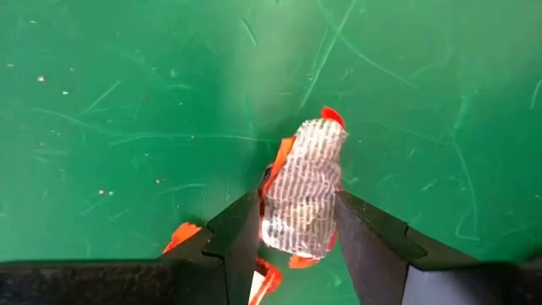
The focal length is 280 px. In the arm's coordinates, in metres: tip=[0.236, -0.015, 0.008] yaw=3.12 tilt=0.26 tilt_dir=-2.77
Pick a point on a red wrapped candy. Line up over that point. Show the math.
Red wrapped candy: at (302, 191)
Spot straight below the gripper: (298, 202)
Gap right in the picture ≈ 0.000 m
Gap up in the picture ≈ 0.007 m
Picture right, in the arm's axes = (cos(yaw), sin(yaw)) = (cos(3.12), sin(3.12)) = (-1.000, 0.022)
Picture up, in the arm's axes = (-sin(yaw), cos(yaw)) = (-0.022, -1.000)
Move = gap right × picture right + gap up × picture up = 0.000 × (-1.000, 0.022) + 0.007 × (-0.022, -1.000) = (0.000, -0.007) m
Goal = tip + move = (0.236, -0.015) + (0.000, -0.007) = (0.236, -0.022) m
Distance to move = √(0.000² + (-0.007)²) = 0.007 m
Lined up before moving (within 0.02 m)? 0.007 < 0.02, so yes
